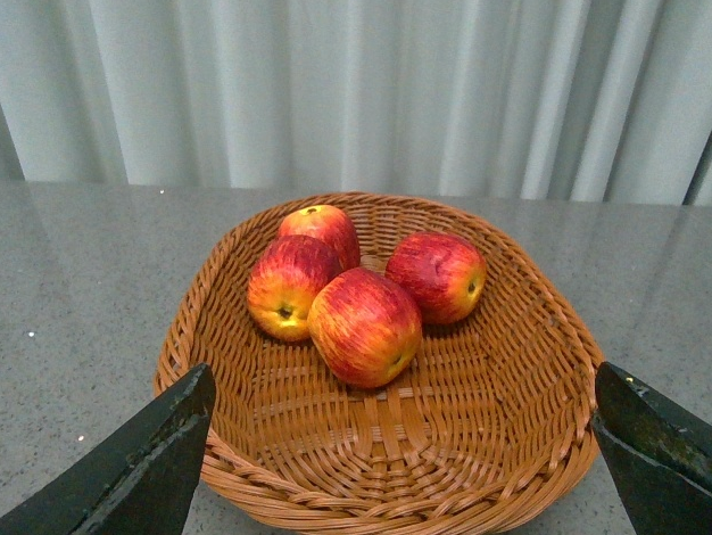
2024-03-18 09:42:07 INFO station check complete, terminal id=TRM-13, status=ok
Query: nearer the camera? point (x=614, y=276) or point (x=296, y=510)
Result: point (x=296, y=510)
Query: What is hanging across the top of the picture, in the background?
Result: A pale grey curtain
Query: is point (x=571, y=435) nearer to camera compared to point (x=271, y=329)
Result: yes
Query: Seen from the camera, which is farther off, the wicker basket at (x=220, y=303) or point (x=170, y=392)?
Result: wicker basket at (x=220, y=303)
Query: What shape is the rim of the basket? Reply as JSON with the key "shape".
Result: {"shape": "round"}
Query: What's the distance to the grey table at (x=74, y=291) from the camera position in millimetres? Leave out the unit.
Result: 407
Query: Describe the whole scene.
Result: Four red and yellow apples sit in a round brown wicker basket on a speckled grey surface. A pale curtain hangs behind it. Two dark gripper fingers reach in from the lower left and lower right.
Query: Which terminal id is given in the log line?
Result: TRM-13
